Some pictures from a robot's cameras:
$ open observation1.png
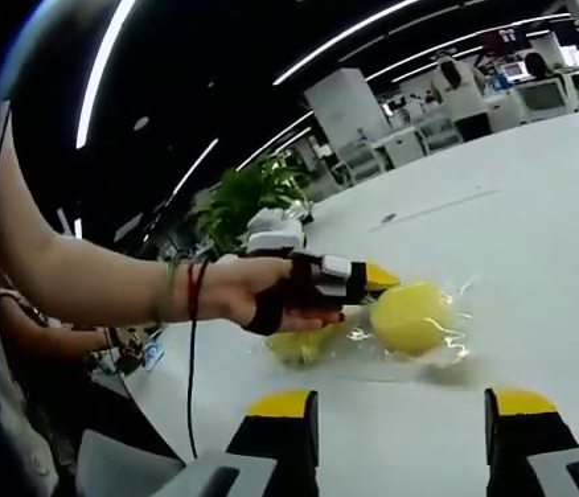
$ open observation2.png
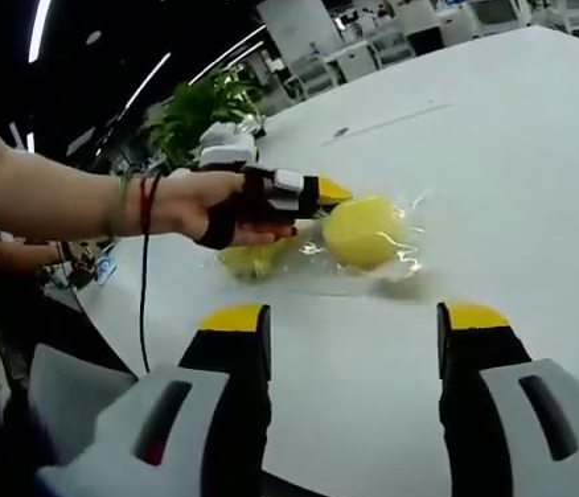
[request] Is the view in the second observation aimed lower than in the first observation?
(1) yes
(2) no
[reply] (1)
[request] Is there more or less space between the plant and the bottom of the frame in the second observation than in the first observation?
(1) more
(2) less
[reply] (1)
